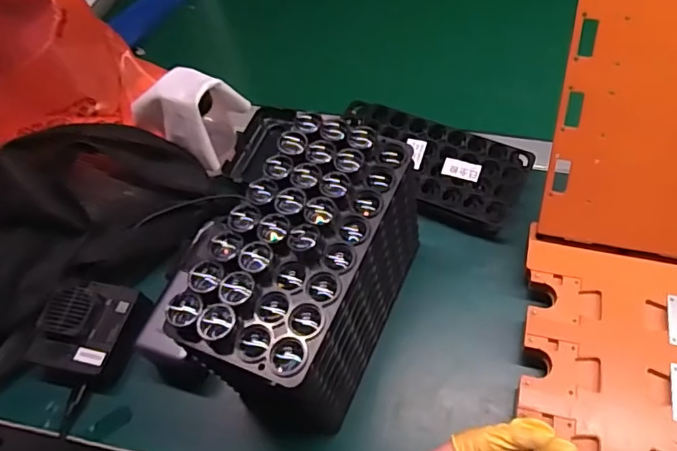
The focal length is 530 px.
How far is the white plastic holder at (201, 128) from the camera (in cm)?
57.1
